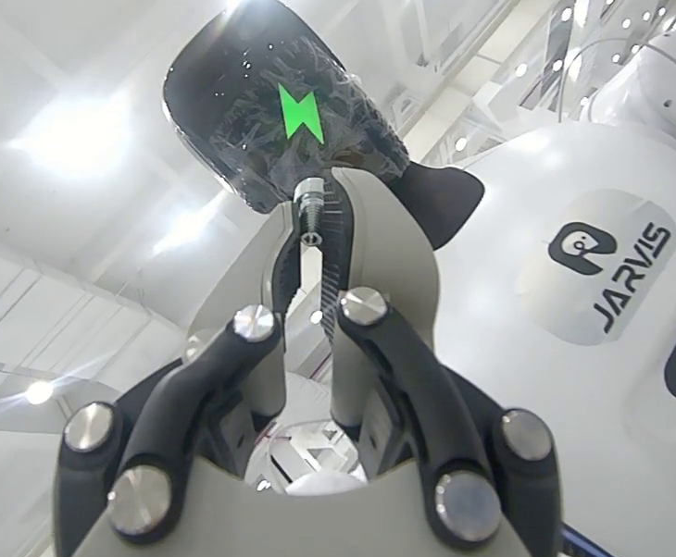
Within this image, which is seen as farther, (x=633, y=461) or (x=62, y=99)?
(x=62, y=99)

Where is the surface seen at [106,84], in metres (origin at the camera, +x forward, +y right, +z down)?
(3.317, -1.905, -1.604)

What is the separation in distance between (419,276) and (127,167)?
4376 mm

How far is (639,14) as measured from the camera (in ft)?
19.453

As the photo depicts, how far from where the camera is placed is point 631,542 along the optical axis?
26.5 cm

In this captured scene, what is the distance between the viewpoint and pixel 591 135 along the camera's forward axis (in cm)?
33.7

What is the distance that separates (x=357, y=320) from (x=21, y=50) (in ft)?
13.029

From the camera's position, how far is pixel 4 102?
9.868ft

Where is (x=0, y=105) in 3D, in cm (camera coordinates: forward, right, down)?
(301.2, -262.6, -131.8)

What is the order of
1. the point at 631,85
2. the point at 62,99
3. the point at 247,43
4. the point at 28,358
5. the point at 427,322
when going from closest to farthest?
the point at 427,322 < the point at 247,43 < the point at 631,85 < the point at 62,99 < the point at 28,358

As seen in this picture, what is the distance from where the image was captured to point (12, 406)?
14.874 feet

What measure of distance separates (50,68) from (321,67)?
3.744 meters

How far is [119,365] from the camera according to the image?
5168mm

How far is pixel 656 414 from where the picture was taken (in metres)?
0.257

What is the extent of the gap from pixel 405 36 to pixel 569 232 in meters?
5.224

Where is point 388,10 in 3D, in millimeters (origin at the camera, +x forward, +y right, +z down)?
(4244, 585, -2761)

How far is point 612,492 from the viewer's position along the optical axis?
261 millimetres

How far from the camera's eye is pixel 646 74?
37.8 centimetres

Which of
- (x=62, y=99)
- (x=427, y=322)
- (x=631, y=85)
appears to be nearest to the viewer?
(x=427, y=322)

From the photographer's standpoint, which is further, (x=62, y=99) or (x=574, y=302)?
(x=62, y=99)

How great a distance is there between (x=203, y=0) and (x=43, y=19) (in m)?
1.269

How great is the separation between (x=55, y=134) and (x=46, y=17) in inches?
37.89

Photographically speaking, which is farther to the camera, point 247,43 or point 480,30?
point 480,30
